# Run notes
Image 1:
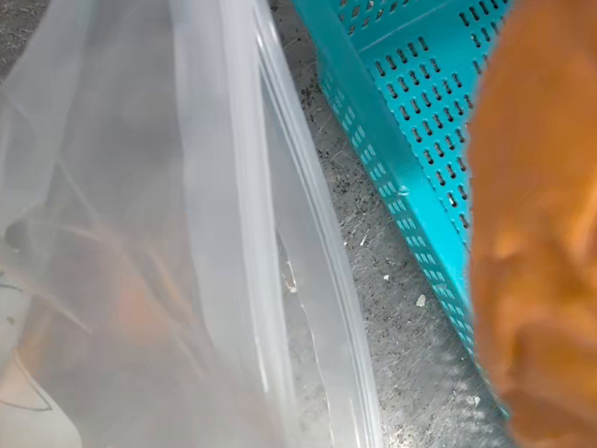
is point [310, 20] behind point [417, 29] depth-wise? no
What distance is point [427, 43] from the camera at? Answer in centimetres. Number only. 32.6
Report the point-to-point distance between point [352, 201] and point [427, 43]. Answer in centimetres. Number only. 11.2
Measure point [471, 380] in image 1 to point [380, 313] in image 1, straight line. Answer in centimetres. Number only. 7.5
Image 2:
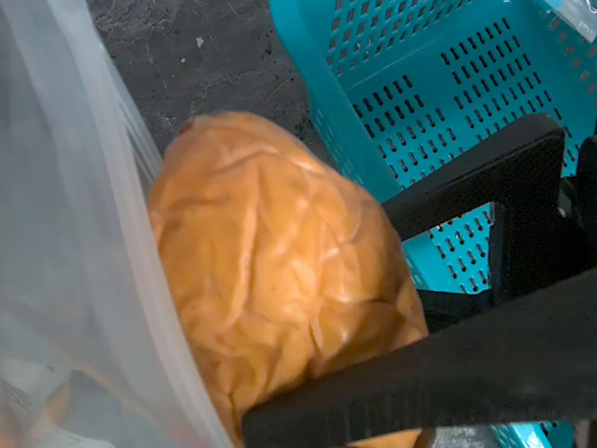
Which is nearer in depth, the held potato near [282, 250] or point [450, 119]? held potato near [282, 250]
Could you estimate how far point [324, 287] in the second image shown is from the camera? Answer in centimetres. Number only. 9.4
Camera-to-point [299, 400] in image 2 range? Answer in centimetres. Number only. 8.5
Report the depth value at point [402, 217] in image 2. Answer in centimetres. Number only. 12.5
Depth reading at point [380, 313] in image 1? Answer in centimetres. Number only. 29.7
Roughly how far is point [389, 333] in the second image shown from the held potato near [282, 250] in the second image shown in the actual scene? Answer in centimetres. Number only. 2.8
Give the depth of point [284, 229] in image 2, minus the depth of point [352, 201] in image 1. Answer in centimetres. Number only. -21.1
